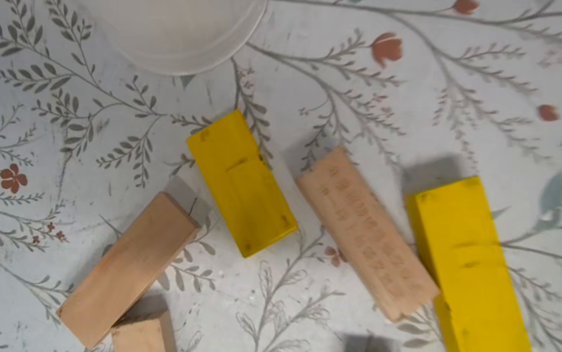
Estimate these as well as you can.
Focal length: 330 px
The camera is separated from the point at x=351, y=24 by 0.173 m.
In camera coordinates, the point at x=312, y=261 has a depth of 0.162 m.
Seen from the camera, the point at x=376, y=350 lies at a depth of 0.159 m.
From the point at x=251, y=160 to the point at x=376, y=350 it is 0.103 m.
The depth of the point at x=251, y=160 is 0.152 m.
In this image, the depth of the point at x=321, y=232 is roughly 0.163 m.
